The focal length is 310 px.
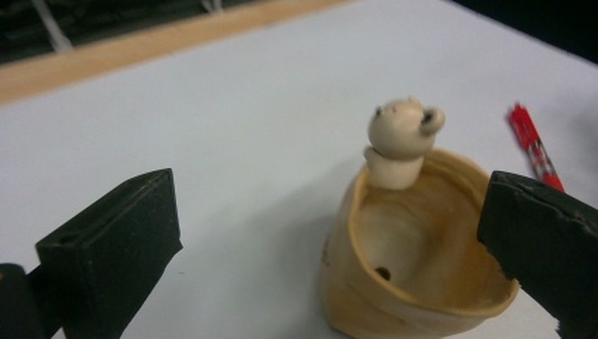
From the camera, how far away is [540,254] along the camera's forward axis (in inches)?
2.46

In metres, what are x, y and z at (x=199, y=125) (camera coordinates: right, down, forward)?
(-0.081, -0.036, 0.249)

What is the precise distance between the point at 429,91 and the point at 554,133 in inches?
4.67

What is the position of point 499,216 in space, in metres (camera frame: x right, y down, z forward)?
(0.048, 0.011, 0.073)

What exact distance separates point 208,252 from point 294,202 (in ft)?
0.208

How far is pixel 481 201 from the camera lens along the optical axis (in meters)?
0.133

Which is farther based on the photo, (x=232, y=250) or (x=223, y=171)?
(x=223, y=171)

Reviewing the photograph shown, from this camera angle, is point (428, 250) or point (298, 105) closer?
point (428, 250)

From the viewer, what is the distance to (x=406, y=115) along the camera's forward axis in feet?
0.384

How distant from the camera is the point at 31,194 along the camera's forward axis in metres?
0.197

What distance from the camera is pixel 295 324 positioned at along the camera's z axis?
16.1 centimetres

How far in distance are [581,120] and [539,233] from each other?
33.3cm

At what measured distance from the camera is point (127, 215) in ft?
0.212

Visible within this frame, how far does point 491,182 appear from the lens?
0.246 ft

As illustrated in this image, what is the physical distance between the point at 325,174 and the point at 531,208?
0.543 feet

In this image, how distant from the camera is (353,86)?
30.0 centimetres

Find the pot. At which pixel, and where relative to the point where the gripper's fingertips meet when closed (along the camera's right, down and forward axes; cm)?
[409,260], offset (5.5, 4.5, 6.4)

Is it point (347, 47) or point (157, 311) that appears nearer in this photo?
point (157, 311)
